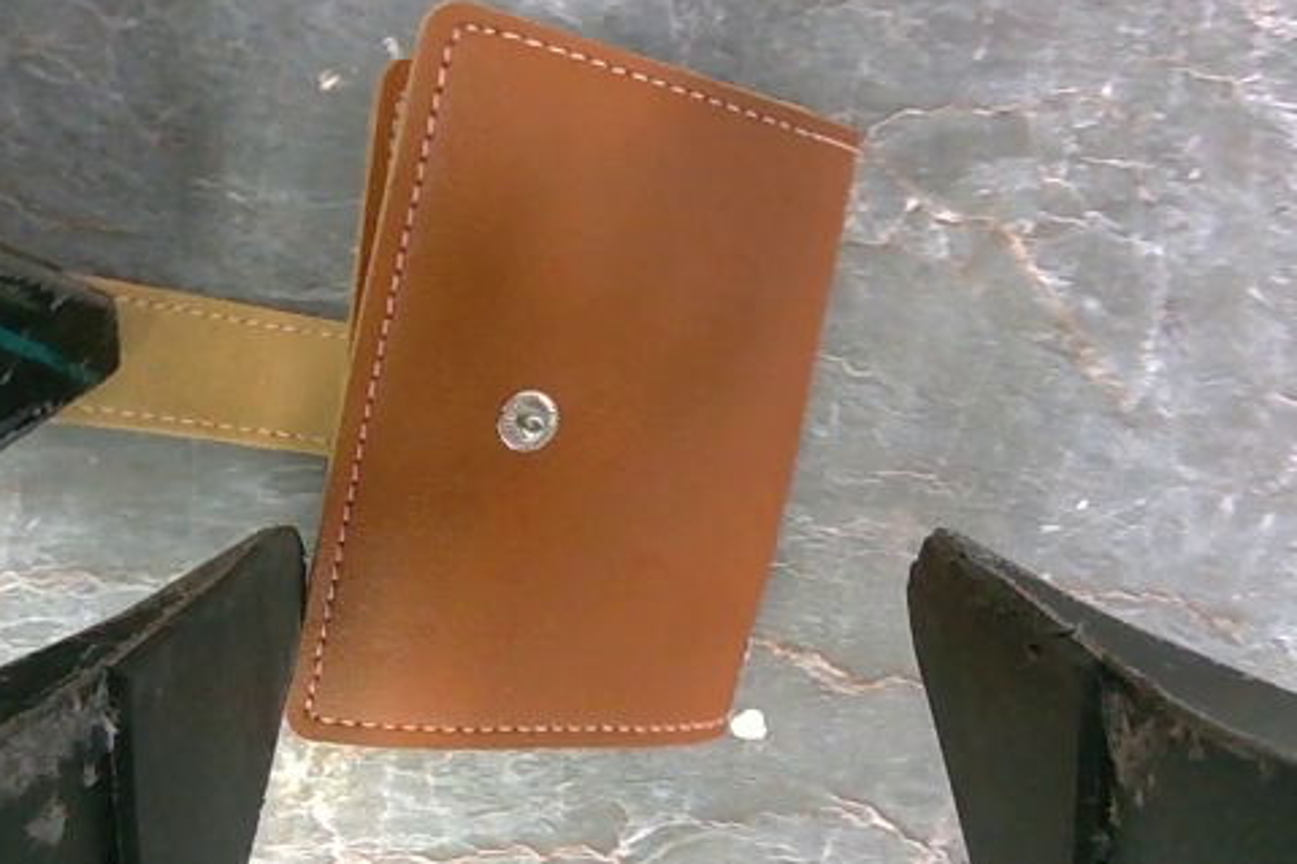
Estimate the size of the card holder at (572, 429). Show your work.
Real size ~ 10.3 cm
Edge pixels: (493, 746), (632, 56)
Size in pixels = sqrt((632 - 493)**2 + (746 - 56)**2) = 704 px
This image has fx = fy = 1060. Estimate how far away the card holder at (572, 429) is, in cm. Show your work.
Depth = focal length * real size / size in pixels = 1060 * 10.3 / 704 = 15.5 cm
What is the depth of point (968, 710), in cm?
12.7
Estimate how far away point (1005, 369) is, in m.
0.201
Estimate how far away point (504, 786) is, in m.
0.193
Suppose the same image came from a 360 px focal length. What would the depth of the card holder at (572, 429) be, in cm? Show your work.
Depth = focal length * real size / size in pixels = 360 * 10.3 / 704 = 5.3 cm
